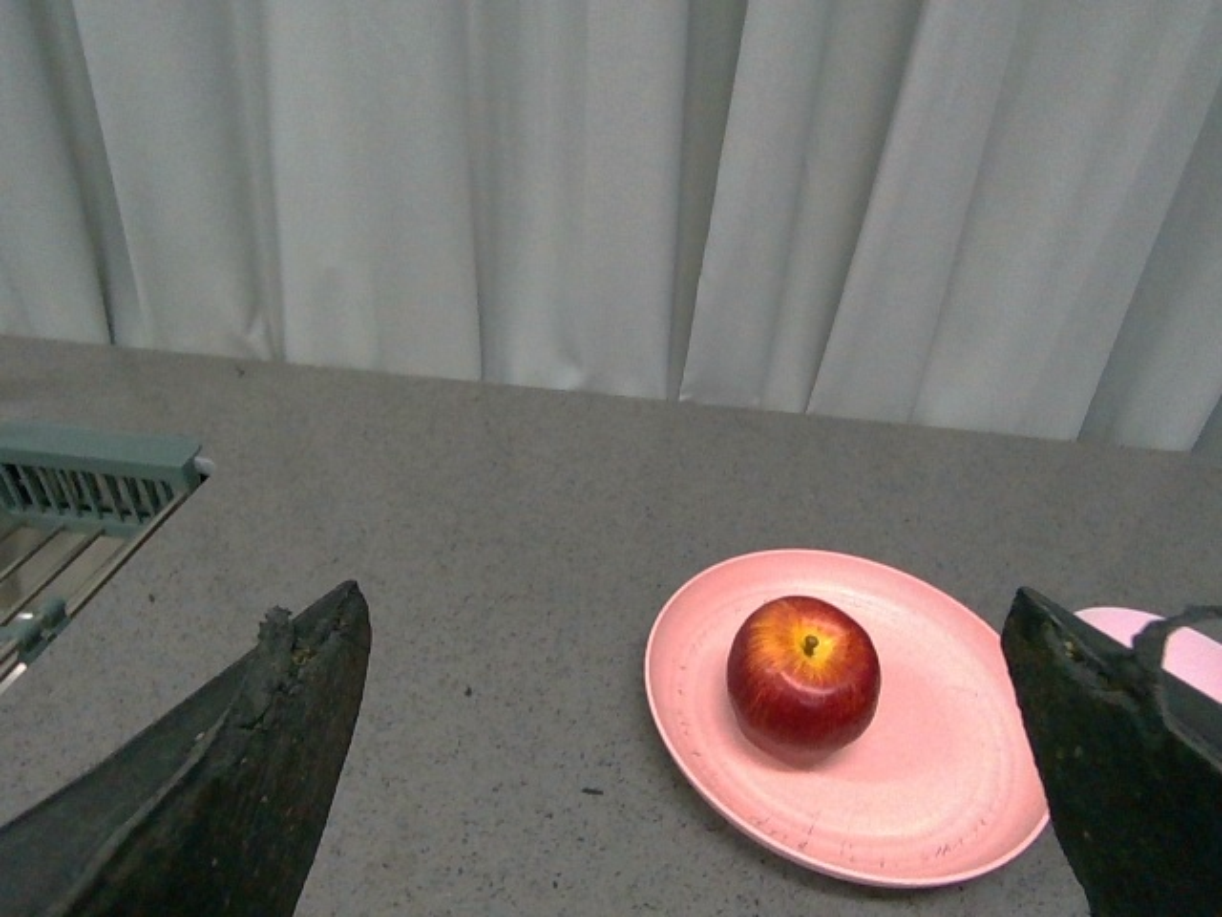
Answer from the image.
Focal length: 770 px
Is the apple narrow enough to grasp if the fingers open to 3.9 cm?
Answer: no
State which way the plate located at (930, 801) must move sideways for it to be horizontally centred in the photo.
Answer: left
